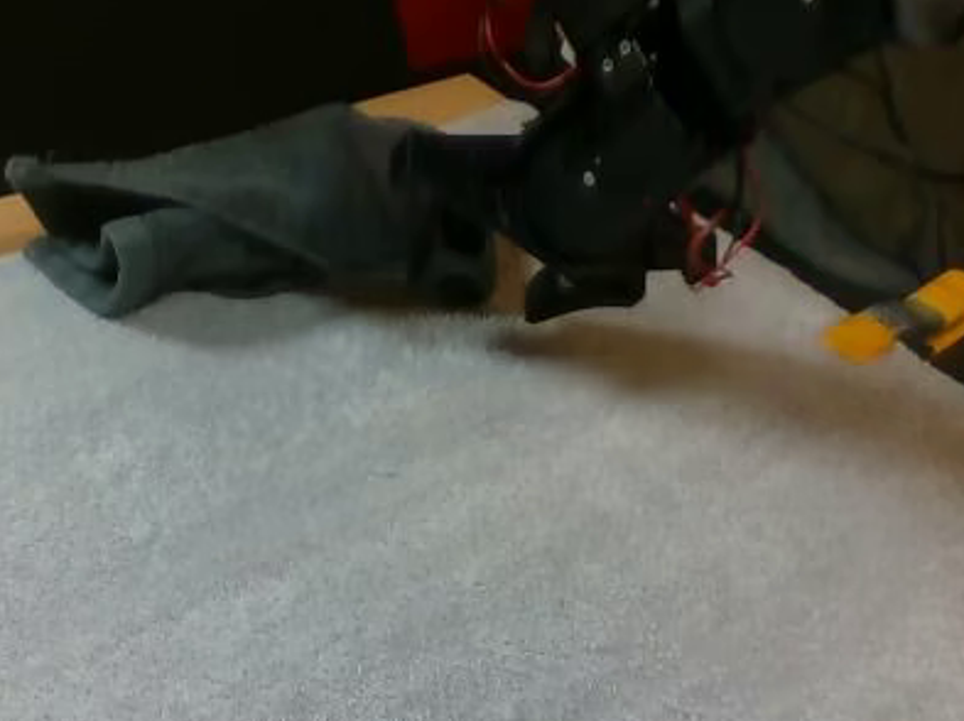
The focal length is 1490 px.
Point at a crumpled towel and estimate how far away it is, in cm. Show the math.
Pixel: (248, 217)
Edge pixels: (39, 216), (443, 204)
Apparent span = √((443 − 39)² + (216 − 204)²) = 404 px
Actual span ≈ 17.9 cm
Distance from the camera = focal length × actual span / apparent span = 1490 × 17.9 / 404 = 66.0 cm
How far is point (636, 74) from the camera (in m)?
0.534
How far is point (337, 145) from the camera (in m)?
0.698
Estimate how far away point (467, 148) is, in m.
0.630
